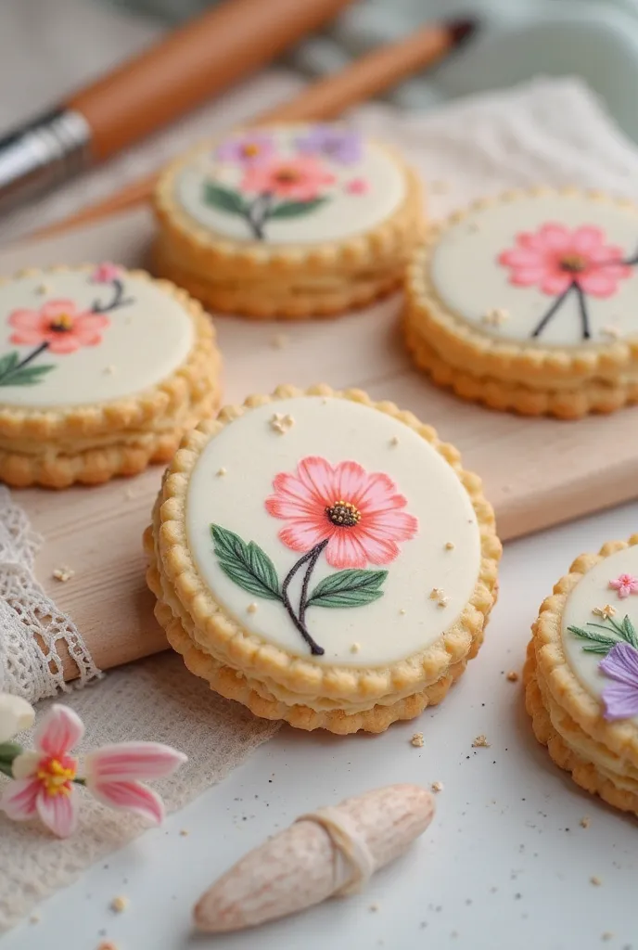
width of the stacked cookie near [324, 559]? Use a full sentence.
Answer:
To fit around the stacked cookie near [324, 559], the fingers should spread 0.064m.
Before I go further, how long is the pink flower petal near [132, 762]? Use a full sentence.
Answer:
The overall length of the pink flower petal near [132, 762] works out to 0.017m.
